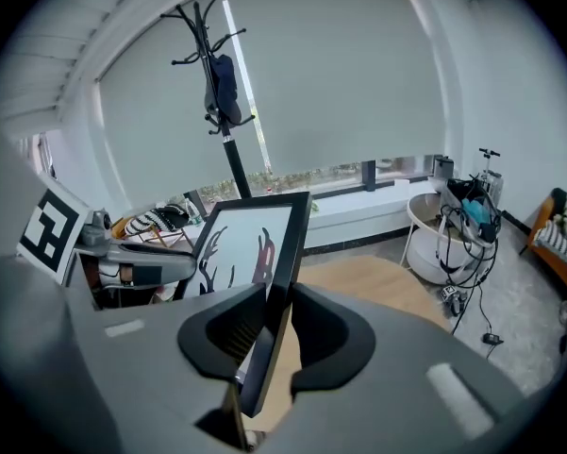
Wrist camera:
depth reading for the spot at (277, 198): 16 centimeters
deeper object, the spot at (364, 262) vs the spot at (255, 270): the spot at (364, 262)
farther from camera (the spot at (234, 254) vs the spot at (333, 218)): the spot at (333, 218)
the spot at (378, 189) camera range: 115 centimeters
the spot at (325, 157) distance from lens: 97 centimeters
